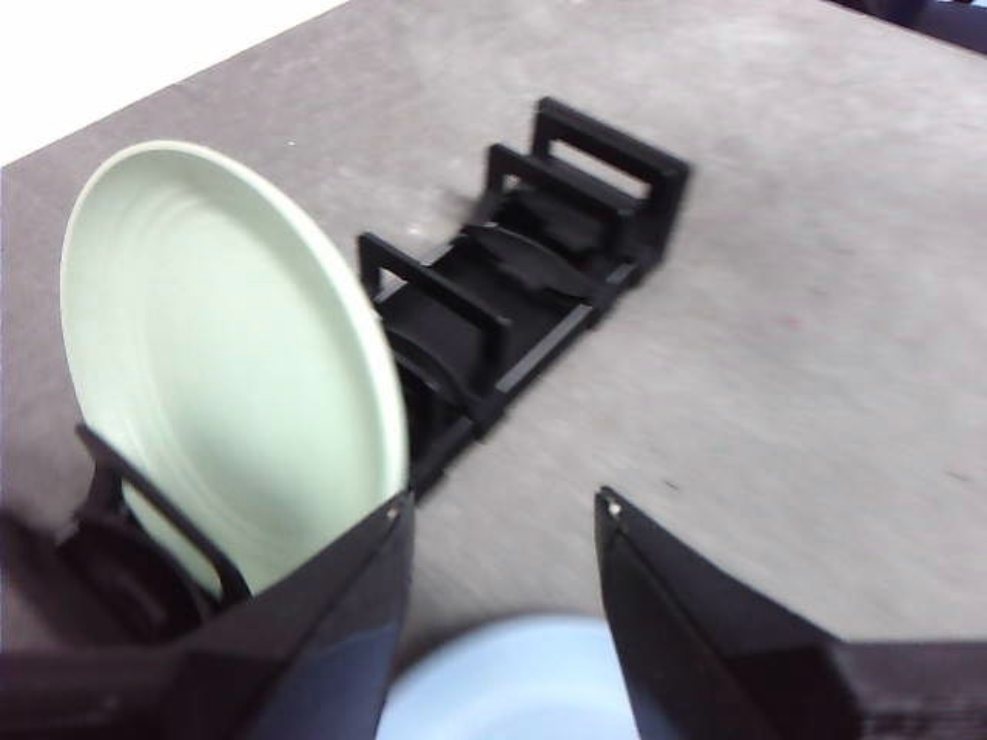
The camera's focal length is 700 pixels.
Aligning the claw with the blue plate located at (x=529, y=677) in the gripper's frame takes 0.010 m right and 0.165 m down.
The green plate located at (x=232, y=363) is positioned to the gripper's left.
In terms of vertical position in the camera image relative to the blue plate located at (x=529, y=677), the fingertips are further up.
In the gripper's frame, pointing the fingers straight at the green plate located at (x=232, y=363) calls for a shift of 0.120 m left and 0.033 m down.
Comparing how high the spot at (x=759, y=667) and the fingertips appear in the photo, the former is lower.
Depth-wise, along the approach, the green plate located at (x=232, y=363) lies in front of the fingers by 0.182 m.
